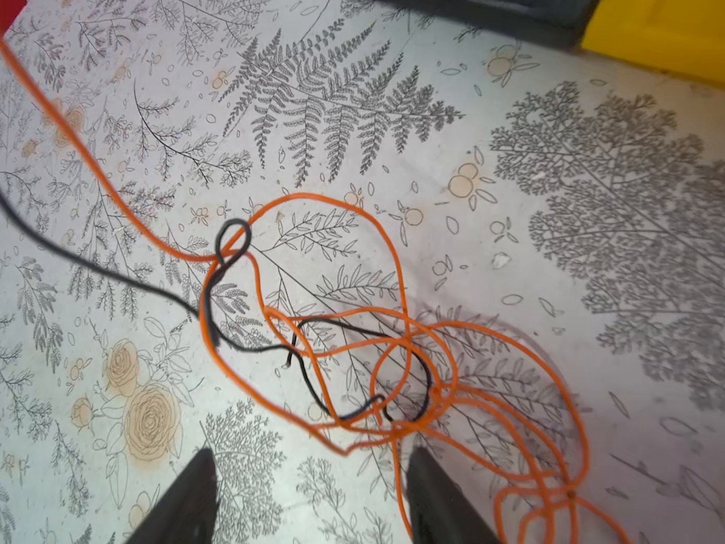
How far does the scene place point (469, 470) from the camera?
14.1 centimetres

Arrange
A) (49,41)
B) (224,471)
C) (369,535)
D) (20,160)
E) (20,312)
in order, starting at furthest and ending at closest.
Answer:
(49,41) > (20,160) > (20,312) > (224,471) > (369,535)

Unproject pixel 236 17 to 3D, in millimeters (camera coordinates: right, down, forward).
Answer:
(-93, -175, 245)

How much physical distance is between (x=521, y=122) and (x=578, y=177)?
0.034 m

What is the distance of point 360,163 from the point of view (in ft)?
0.613

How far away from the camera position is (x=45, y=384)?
0.209m

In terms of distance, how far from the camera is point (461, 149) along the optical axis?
174mm

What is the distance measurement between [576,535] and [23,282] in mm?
365

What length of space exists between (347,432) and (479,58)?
179 millimetres

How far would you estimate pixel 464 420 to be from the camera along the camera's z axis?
0.146m

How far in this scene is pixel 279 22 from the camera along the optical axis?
231mm

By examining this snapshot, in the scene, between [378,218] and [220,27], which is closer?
[378,218]

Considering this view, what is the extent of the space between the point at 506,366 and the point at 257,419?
0.373ft

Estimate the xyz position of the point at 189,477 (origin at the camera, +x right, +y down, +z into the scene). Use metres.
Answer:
(-0.040, 0.044, 0.076)

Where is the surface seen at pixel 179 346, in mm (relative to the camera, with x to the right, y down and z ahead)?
(-106, 40, 188)

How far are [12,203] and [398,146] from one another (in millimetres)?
342

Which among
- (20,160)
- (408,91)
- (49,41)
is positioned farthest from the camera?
(49,41)

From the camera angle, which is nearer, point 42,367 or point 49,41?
point 42,367

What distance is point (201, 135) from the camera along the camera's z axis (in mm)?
225

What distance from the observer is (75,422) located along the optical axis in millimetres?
195

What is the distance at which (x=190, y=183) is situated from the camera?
0.217 m

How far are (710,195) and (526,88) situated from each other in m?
0.078
